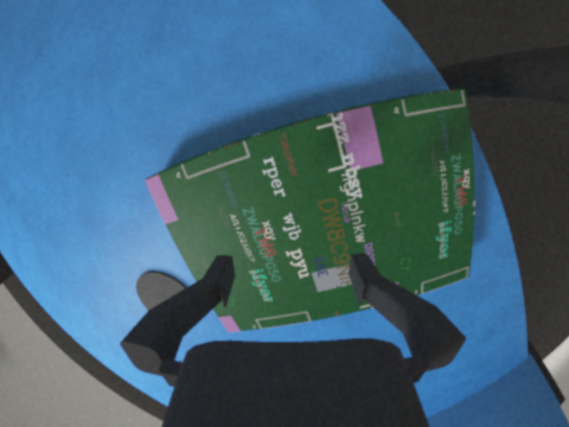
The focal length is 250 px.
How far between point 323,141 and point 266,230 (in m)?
0.076

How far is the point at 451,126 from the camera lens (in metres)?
0.141

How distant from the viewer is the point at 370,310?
250 millimetres

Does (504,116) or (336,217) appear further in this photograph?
(504,116)

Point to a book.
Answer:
(328, 208)

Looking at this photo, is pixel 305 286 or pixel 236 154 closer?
pixel 236 154

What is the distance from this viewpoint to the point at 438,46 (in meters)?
0.777

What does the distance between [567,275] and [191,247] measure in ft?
9.614

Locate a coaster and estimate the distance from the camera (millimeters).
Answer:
(157, 287), 257 millimeters

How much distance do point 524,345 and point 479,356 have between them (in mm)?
152

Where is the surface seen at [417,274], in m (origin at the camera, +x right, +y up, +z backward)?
(0.115, -0.053, -0.191)

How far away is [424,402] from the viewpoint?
0.362 meters

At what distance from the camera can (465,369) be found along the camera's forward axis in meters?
0.309

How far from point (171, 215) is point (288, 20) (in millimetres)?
176

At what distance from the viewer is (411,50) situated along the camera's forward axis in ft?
0.486

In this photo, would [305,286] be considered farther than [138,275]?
No

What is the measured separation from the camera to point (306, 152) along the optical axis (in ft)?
0.522

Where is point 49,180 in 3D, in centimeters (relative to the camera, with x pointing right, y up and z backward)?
(-30.3, 4.1, -21.9)

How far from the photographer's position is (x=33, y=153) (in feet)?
0.675
